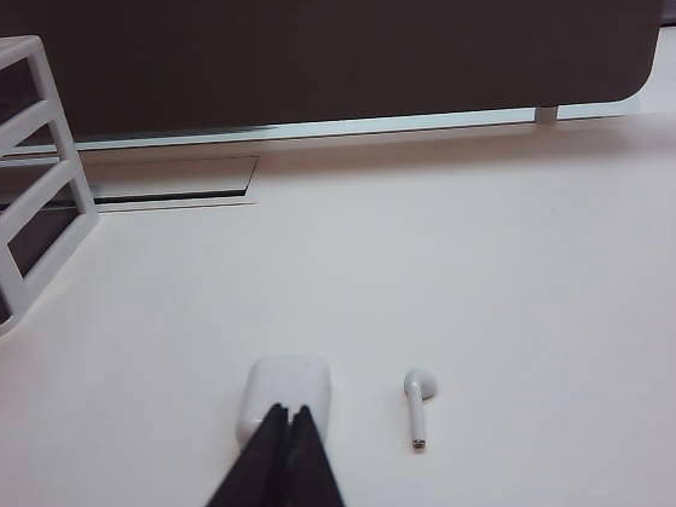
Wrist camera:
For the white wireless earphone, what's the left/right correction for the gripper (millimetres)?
right 46 millimetres
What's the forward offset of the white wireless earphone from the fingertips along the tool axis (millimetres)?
142 millimetres
